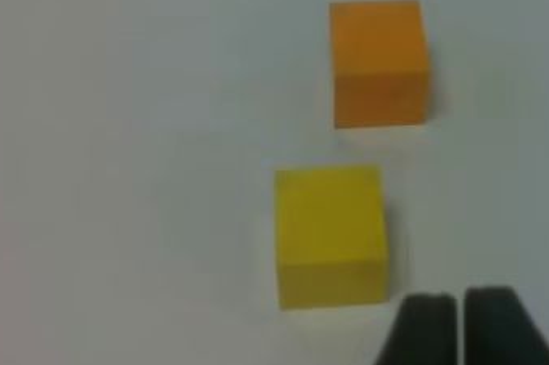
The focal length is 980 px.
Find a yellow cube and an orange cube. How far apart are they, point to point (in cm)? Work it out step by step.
Yellow cube: at (329, 235), depth ≈ 35.7 cm
Orange cube: at (379, 60), depth ≈ 41.0 cm
Offset in the image plane ≈ 6.8 cm
Depth offset = 41.0 - 35.7 = 5.3 cm
Straight-line distance = √(offset in the image plane² + depth offset²) = √(6.8² + 5.3²) = 8.6 cm
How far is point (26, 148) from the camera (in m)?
0.41
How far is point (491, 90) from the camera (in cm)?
45.8
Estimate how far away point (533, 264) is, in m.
0.40
